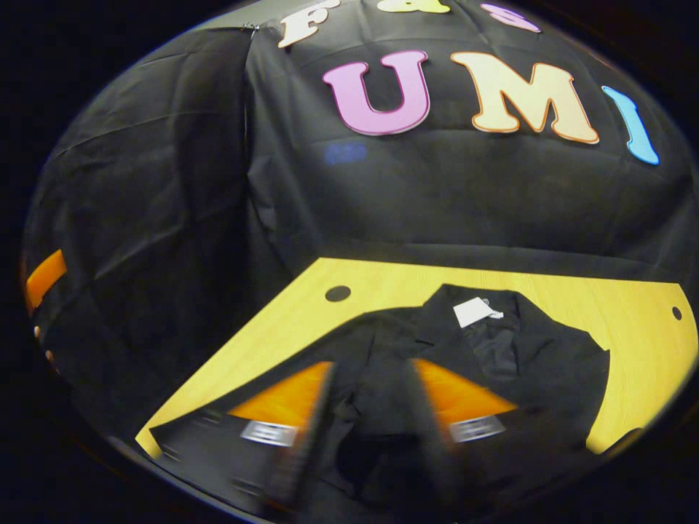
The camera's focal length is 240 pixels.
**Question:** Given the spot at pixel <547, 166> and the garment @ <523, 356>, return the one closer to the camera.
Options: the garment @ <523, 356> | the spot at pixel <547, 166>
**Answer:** the garment @ <523, 356>

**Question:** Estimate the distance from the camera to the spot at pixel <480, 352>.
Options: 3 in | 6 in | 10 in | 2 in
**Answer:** 10 in

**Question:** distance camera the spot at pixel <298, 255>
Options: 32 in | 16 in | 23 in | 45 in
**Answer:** 32 in

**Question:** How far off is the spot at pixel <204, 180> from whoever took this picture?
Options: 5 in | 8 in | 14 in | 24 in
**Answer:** 24 in

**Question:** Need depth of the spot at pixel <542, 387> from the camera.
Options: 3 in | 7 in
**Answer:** 7 in

